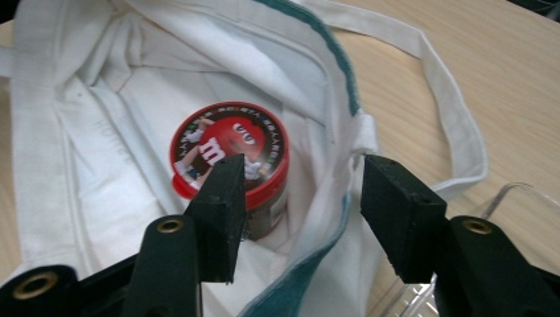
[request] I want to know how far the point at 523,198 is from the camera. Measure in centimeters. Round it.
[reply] 22 centimeters
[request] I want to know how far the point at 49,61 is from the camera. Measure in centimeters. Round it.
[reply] 24 centimeters
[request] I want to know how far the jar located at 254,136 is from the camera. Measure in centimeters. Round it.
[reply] 16 centimeters
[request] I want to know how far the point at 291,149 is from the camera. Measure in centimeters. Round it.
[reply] 23 centimeters
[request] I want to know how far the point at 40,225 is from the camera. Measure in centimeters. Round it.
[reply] 18 centimeters
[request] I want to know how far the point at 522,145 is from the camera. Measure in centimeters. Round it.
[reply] 24 centimeters
